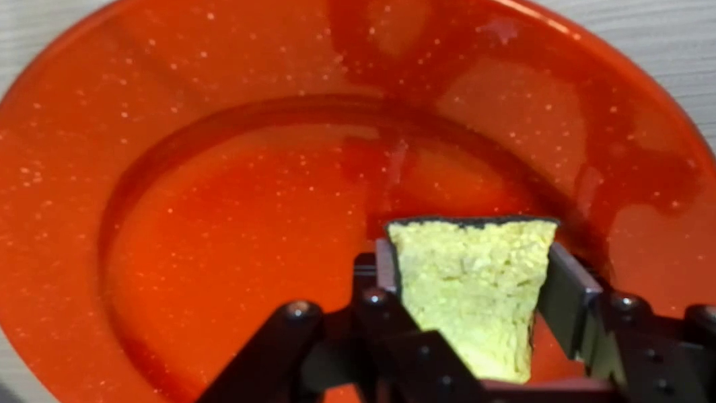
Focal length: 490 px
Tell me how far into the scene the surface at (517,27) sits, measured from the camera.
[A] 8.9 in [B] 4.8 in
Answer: B
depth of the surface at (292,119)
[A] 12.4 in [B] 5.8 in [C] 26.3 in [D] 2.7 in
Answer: B
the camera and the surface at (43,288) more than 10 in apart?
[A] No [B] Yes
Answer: A
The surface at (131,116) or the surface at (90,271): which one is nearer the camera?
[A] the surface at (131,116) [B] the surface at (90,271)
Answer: A
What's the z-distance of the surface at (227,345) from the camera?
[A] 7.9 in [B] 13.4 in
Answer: A
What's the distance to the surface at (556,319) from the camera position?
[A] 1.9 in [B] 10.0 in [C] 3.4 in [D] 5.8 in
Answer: D
